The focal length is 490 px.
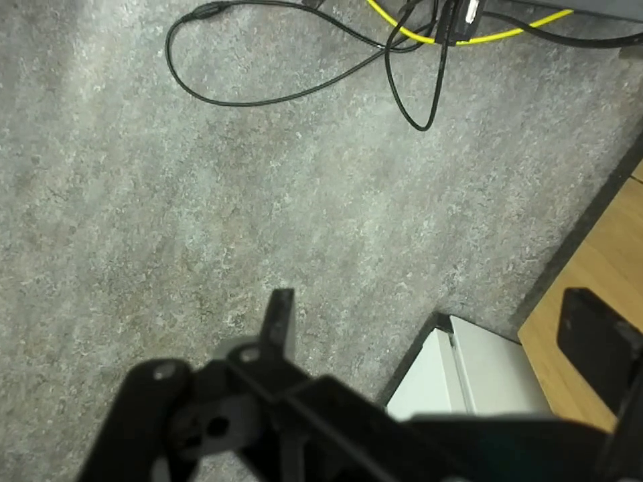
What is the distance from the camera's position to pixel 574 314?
0.487 ft

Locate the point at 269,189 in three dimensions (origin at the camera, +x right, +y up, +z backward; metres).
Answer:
(-0.142, 0.142, -1.343)

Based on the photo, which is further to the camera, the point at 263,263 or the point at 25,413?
the point at 25,413

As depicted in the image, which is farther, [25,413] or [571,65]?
[25,413]

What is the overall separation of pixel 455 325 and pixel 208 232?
742 millimetres

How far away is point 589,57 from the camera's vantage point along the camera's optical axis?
3.630 feet

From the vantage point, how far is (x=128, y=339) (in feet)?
5.251

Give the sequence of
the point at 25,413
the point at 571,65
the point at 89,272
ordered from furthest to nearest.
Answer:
the point at 25,413
the point at 89,272
the point at 571,65

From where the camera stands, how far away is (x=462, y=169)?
124.8cm

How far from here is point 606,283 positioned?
99.7cm

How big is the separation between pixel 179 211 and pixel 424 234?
69.3 centimetres

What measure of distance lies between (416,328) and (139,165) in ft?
3.001

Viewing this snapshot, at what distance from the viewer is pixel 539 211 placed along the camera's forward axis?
125.9 cm

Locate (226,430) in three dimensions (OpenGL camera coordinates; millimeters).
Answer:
(-22, -45, -116)

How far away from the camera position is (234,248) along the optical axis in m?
1.428

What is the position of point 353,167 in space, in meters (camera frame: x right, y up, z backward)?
(0.084, 0.195, -1.288)

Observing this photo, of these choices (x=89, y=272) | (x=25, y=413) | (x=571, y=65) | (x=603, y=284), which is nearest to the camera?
(x=603, y=284)

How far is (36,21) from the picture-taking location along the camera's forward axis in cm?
125.8

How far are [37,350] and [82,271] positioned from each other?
37.9cm

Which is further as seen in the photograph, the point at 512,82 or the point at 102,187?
the point at 102,187

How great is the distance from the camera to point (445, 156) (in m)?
1.241

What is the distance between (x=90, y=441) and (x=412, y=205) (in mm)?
1447

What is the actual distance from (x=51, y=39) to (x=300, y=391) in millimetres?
1468
